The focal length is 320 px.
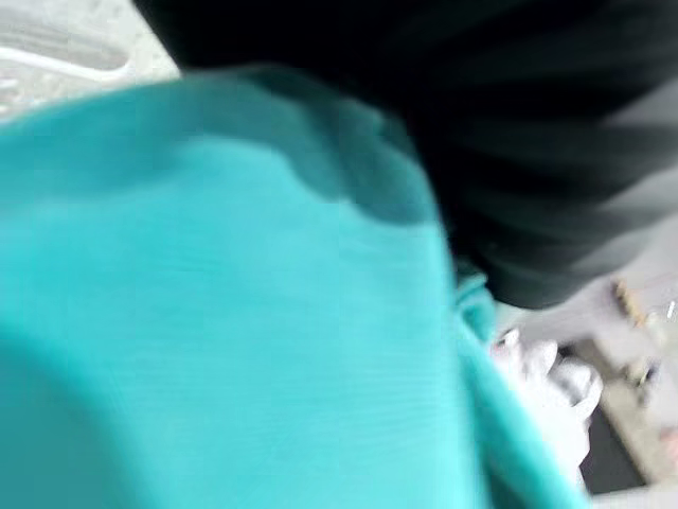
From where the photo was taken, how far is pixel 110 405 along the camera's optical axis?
0.060 metres

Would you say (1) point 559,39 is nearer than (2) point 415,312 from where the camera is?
Yes

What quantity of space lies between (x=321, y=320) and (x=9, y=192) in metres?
0.070

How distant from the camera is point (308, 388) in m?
0.085

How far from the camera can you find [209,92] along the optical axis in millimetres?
79

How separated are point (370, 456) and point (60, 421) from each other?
0.069 m

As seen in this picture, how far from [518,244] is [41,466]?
0.408ft

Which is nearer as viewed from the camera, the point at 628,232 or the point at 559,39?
the point at 559,39

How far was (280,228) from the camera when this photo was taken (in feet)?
0.246

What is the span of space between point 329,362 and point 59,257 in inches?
2.33

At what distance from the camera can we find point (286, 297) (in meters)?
0.071

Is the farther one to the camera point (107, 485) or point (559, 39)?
point (107, 485)

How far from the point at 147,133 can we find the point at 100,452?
0.070 metres

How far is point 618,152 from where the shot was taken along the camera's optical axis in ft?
0.247

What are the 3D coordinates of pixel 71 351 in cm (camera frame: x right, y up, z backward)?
(-5.3, -1.7, -6.1)

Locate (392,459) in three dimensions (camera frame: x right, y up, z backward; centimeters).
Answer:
(1.1, -4.9, -8.0)

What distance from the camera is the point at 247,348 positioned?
0.275 feet

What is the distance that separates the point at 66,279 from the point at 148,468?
5.0cm

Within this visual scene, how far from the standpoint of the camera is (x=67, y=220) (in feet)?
0.220

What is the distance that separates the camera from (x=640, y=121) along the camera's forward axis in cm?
7.9

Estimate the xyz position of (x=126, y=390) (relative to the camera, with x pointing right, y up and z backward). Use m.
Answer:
(-0.042, -0.024, -0.061)
